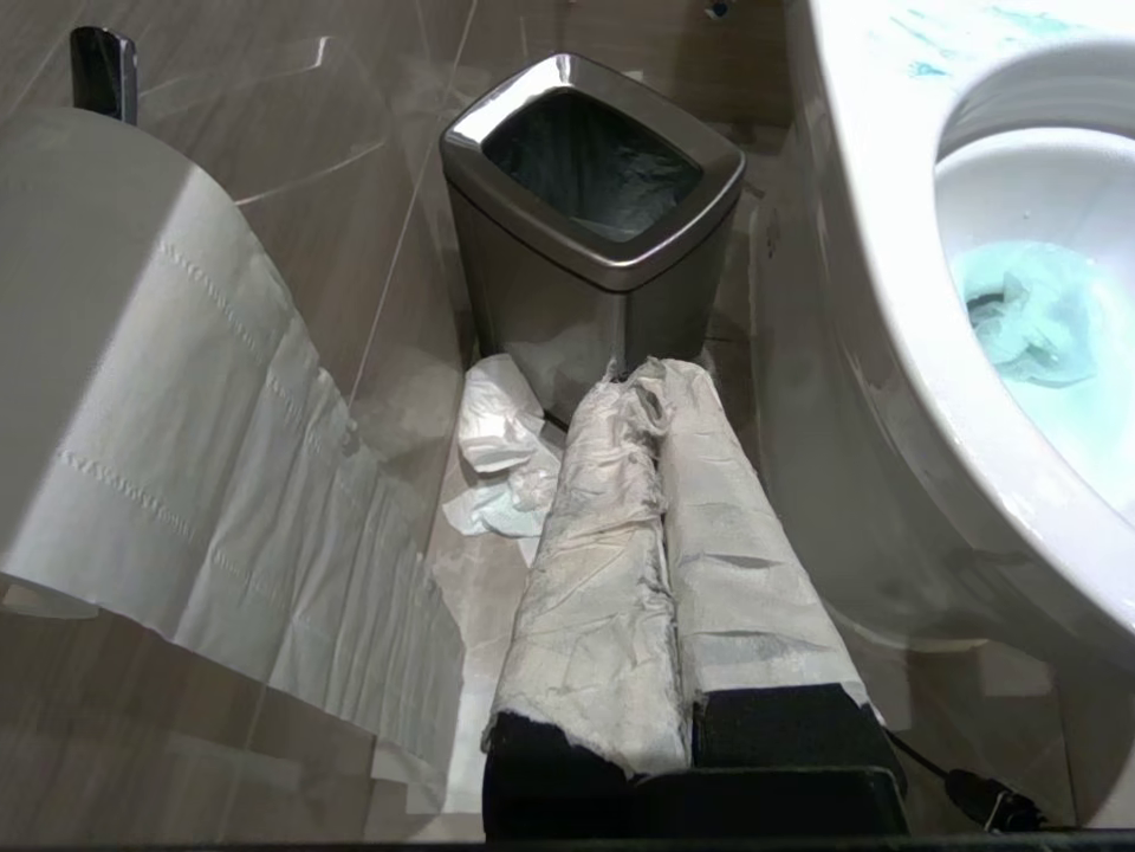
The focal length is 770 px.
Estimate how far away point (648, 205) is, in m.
0.714
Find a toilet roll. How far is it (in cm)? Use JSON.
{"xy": [90, 441], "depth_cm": 15.6}
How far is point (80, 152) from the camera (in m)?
0.168
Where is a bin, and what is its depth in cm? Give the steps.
Position in the image: (595, 179)
Edge pixels: (468, 284), (737, 149)
Size in pixels = √((737 − 468)² + (284 − 149)²) = 301 px
True size ≈ 27.2 cm
Distance from the camera = focal length × true size / size in pixels = 770 × 27.2 / 301 = 69.6 cm
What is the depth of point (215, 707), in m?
0.367
